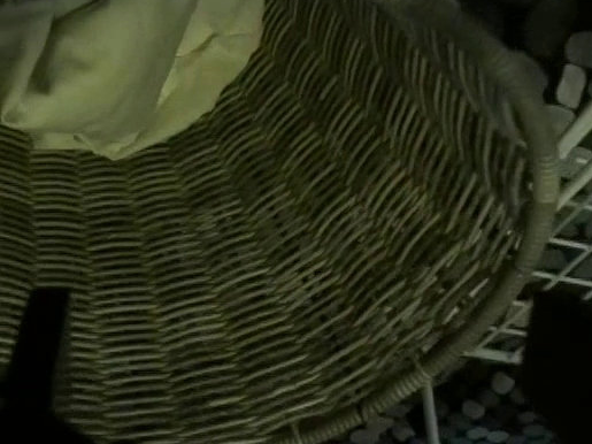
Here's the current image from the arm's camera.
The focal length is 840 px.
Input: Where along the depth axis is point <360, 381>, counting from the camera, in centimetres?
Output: 38.4 centimetres
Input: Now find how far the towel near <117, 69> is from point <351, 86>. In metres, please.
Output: 0.110 metres
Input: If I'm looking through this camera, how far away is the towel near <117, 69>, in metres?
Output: 0.387 metres
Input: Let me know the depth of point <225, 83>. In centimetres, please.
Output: 47.9 centimetres
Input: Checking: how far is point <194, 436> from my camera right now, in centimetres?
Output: 39.1 centimetres
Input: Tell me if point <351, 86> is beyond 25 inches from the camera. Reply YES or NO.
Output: NO
